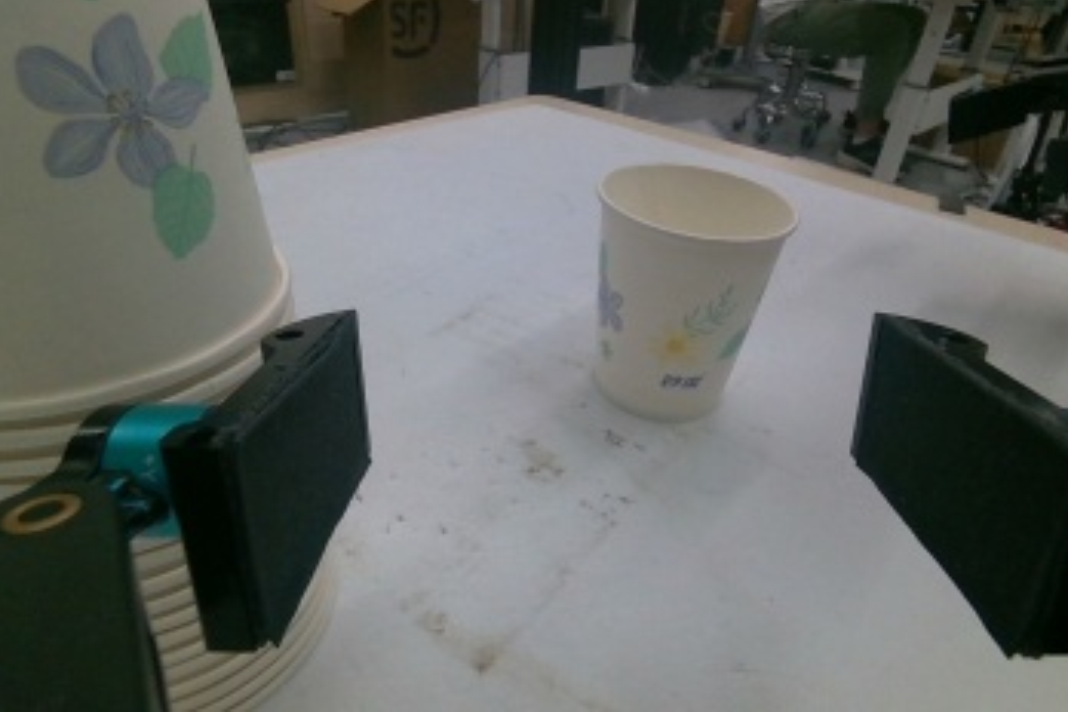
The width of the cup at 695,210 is 5.5 centimeters.
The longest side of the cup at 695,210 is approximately 9.9 centimeters.
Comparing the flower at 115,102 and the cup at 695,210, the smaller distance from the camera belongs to the flower.
